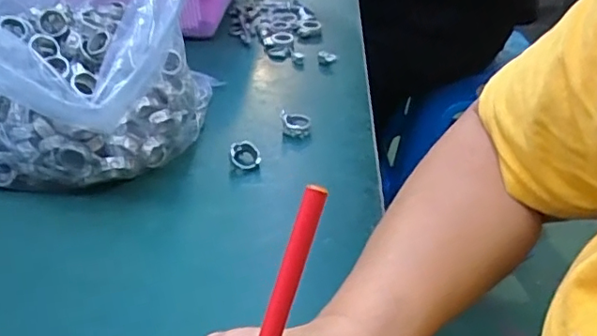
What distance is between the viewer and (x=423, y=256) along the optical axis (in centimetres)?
30.1

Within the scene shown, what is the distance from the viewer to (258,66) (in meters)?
0.592

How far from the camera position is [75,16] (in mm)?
440

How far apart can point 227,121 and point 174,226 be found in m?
0.136

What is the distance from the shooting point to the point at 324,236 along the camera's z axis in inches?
15.34

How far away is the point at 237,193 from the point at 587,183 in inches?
9.30

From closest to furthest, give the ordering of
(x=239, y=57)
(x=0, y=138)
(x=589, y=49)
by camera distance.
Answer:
(x=589, y=49), (x=0, y=138), (x=239, y=57)

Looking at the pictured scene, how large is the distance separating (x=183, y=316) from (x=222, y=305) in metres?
0.024

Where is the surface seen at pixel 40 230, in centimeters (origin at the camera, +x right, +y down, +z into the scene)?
(-18.1, 4.4, 39.6)

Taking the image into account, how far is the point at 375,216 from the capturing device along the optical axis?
1.340ft

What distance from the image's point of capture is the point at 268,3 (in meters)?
0.702

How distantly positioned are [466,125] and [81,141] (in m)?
0.261

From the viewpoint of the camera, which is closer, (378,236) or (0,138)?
(378,236)

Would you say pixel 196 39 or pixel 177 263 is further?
pixel 196 39

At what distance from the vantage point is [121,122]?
1.320ft

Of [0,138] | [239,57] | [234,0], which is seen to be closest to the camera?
[0,138]

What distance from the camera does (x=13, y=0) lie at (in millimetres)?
457

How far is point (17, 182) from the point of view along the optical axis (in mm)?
421

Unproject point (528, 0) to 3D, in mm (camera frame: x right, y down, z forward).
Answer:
(422, -308, 1038)

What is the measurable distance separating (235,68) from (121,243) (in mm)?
253

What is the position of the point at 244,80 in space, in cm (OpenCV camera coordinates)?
(-5.4, -8.8, 56.8)

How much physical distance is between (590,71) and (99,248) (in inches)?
12.17

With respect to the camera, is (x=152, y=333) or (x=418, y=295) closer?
(x=418, y=295)
